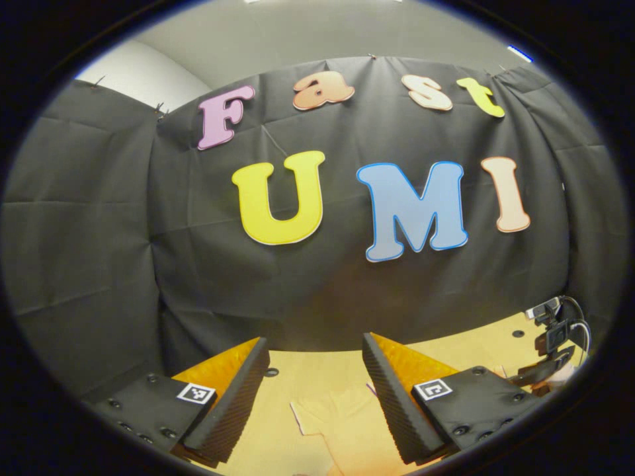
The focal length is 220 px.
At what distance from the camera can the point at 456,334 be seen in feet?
2.09

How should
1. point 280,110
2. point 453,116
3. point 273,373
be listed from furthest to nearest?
point 280,110, point 453,116, point 273,373

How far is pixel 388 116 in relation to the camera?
0.76 meters

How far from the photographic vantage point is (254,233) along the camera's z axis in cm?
77.9

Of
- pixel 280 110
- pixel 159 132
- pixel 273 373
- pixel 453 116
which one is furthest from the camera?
pixel 159 132

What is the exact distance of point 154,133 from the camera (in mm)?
1051

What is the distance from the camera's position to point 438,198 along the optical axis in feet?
2.12

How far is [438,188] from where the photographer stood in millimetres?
644

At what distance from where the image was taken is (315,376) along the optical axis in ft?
1.86

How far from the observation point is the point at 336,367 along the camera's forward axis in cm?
61.2

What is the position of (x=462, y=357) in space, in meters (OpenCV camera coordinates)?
(0.500, 0.456, 0.480)

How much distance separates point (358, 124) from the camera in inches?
30.77

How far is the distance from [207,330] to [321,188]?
2.823 ft

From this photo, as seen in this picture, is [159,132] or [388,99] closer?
[388,99]

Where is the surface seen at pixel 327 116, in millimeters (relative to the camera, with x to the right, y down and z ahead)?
(48, -642, 829)

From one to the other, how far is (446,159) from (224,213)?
945mm

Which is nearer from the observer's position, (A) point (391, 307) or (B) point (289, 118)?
(A) point (391, 307)

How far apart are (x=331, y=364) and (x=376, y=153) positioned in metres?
0.91

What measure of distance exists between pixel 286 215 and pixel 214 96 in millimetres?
1256

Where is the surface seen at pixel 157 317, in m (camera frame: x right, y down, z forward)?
(-0.788, 0.438, 0.749)

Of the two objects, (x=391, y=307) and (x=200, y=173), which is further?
(x=200, y=173)

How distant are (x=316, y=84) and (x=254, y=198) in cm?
86.4

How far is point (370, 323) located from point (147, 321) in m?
1.00
